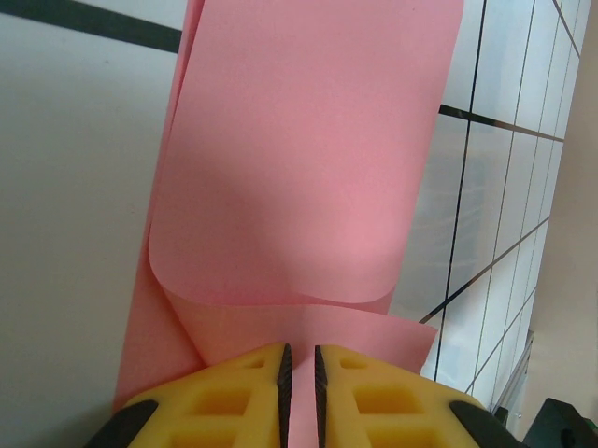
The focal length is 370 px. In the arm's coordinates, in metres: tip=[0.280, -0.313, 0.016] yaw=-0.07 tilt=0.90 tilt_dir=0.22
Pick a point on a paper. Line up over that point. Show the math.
Paper: at (304, 109)
Where the gripper would land: (290, 354)
Gap right in the image ≈ 0.010 m
Gap up in the image ≈ 0.062 m
Image right, in the arm's axes = (cos(yaw), sin(yaw)) = (cos(-0.07), sin(-0.07)) = (0.998, -0.070)
Image up, in the arm's axes = (-sin(yaw), cos(yaw)) = (0.070, 0.998)
Move = gap right · image right + gap up · image up = 0.010 · (0.998, -0.070) + 0.062 · (0.070, 0.998) = (0.014, 0.061) m
Goal = tip + move = (0.280, -0.313) + (0.014, 0.061) = (0.294, -0.252) m
Distance to move = √(0.014² + 0.061²) = 0.063 m
Lined up before the move (within 0.02 m)? 0.063 ≥ 0.02, so no
